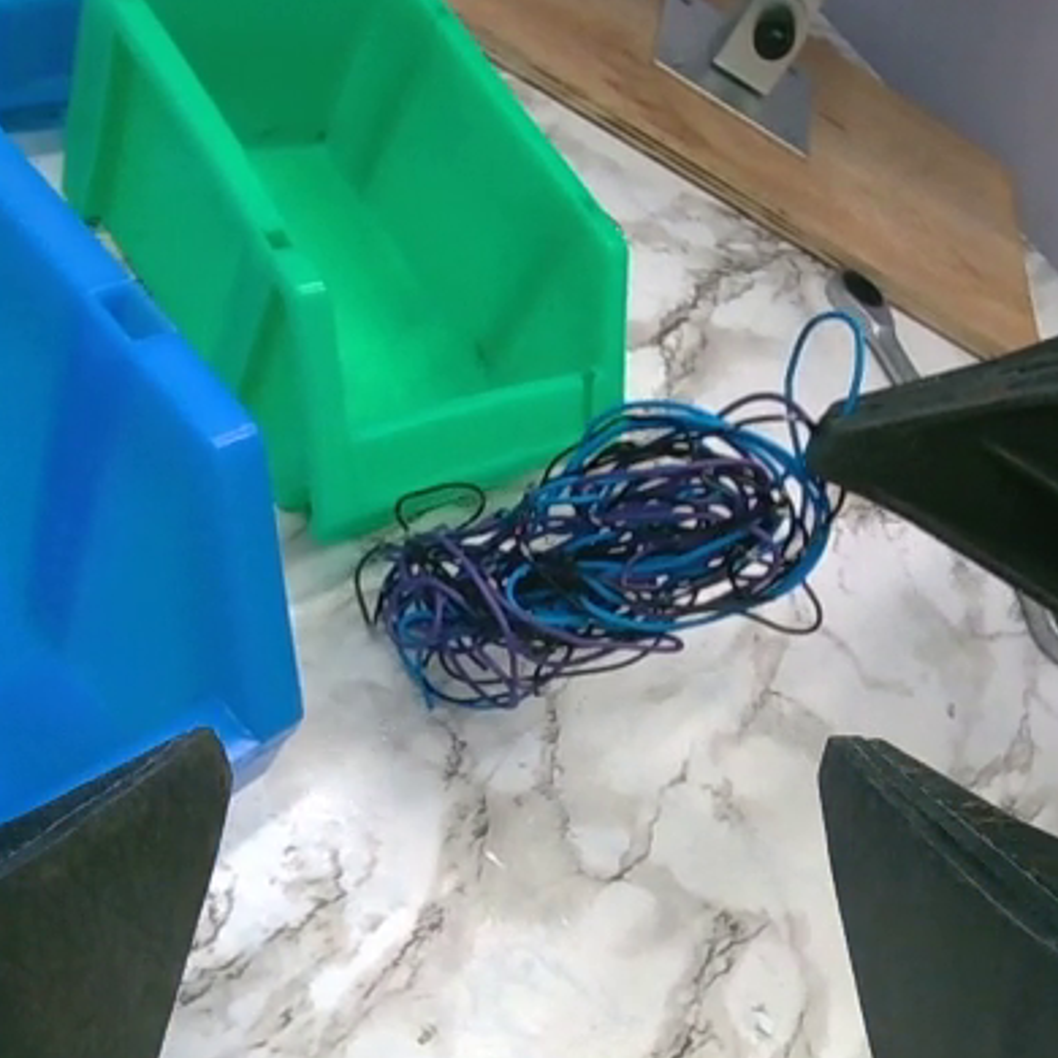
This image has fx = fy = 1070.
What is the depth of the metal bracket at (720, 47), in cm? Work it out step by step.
Actual size ≈ 7.5 cm
Endpoints: (657, 38), (796, 59)
Apparent size = √((796 − 657)² + (59 − 38)²) = 141 px
Depth = focal length × actual size / apparent size = 1070 × 7.5 / 141 = 56.9 cm
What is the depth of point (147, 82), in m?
0.277
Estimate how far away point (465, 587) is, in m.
0.277
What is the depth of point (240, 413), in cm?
18.5
